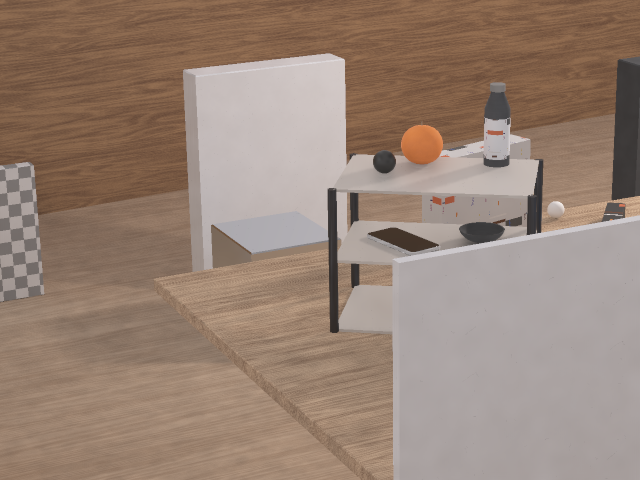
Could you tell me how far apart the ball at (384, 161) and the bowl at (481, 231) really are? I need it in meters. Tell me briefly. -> Best guess: 0.26 meters.
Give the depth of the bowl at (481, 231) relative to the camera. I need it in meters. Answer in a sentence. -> The camera is 2.99 meters from the bowl at (481, 231).
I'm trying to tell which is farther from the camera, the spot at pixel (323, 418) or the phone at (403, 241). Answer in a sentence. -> That would be the phone at (403, 241).
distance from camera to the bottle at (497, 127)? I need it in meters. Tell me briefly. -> Roughly 2.92 meters.
